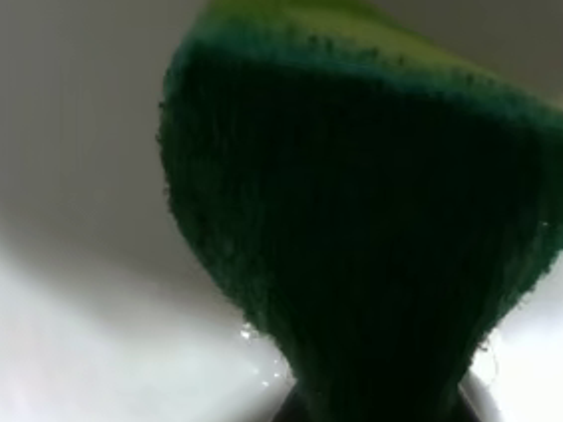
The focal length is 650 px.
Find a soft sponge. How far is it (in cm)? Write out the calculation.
Pixel: (390, 184)
Edges: (163, 79), (486, 335)
Apparent size = √((486 - 163)² + (335 - 79)²) = 412 px
Actual size ≈ 4.4 cm
Distance from the camera = focal length × actual size / apparent size = 650 × 4.4 / 412 = 6.9 cm
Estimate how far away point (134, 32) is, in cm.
8.7
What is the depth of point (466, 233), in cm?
6.6
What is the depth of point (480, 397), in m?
0.113
